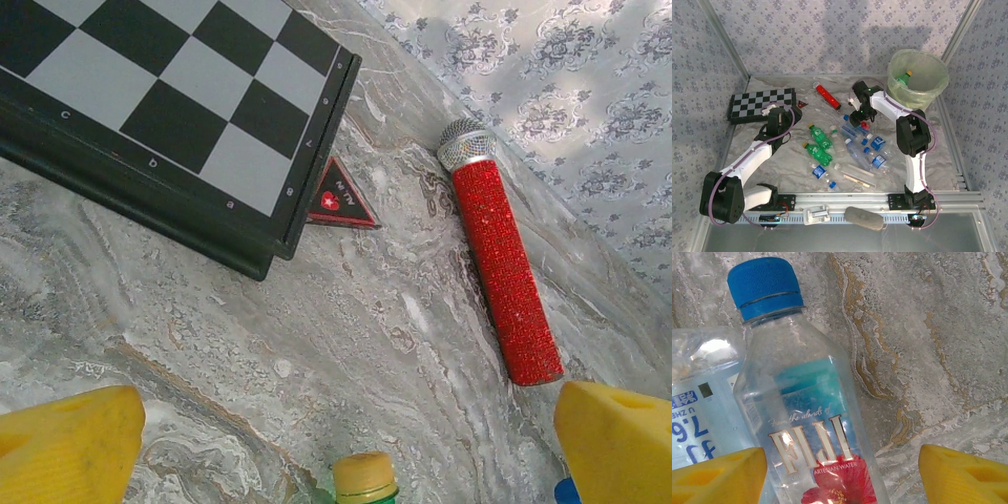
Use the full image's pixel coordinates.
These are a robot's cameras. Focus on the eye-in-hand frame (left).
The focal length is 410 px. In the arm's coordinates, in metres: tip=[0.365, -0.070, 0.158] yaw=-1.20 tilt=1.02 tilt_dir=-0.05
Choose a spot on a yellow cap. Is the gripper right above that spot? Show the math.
Yellow cap: pixel (364, 478)
Going straight down, the gripper lands at: (184, 427)
Gap right in the image ≈ 0.077 m
Gap up in the image ≈ -0.022 m
Image right, in the arm's axes = (cos(yaw), sin(yaw)) = (cos(-1.20), sin(-1.20)) = (0.362, -0.932)
Image up, in the arm's axes = (-sin(yaw), cos(yaw)) = (0.932, 0.362)
Move = gap right × image right + gap up × image up = 0.077 × (0.362, -0.932) + (-0.022) × (0.932, 0.362) = (0.007, -0.080) m
Target = tip + move = (0.365, -0.070) + (0.007, -0.080) = (0.372, -0.150) m
Length of the move = √(0.007² + (-0.080)²) = 0.080 m
Lined up (within 0.02 m)? 0.080 ≥ 0.02, so no
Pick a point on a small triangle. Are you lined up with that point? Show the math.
Small triangle: pixel (341, 197)
Going straight down, the gripper lands at: (184, 427)
Gap right in the image ≈ 0.081 m
Gap up in the image ≈ 0.154 m
Image right, in the arm's axes = (cos(yaw), sin(yaw)) = (cos(-1.20), sin(-1.20)) = (0.362, -0.932)
Image up, in the arm's axes = (-sin(yaw), cos(yaw)) = (0.932, 0.362)
Move = gap right × image right + gap up × image up = 0.081 × (0.362, -0.932) + 0.154 × (0.932, 0.362) = (0.173, -0.020) m
Target = tip + move = (0.365, -0.070) + (0.173, -0.020) = (0.538, -0.090) m
Length of the move = √(0.173² + (-0.020)²) = 0.174 m
Lined up (within 0.02 m)? 0.174 ≥ 0.02, so no
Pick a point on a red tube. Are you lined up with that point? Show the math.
Red tube: pixel (504, 269)
Going straight down, the gripper lands at: (184, 427)
Gap right in the image ≈ 0.223 m
Gap up in the image ≈ 0.124 m
Image right, in the arm's axes = (cos(yaw), sin(yaw)) = (cos(-1.20), sin(-1.20)) = (0.362, -0.932)
Image up, in the arm's axes = (-sin(yaw), cos(yaw)) = (0.932, 0.362)
Move = gap right × image right + gap up × image up = 0.223 × (0.362, -0.932) + 0.124 × (0.932, 0.362) = (0.196, -0.163) m
Target = tip + move = (0.365, -0.070) + (0.196, -0.163) = (0.561, -0.233) m
Length of the move = √(0.196² + (-0.163)²) = 0.255 m
Lined up (within 0.02 m)? 0.255 ≥ 0.02, so no
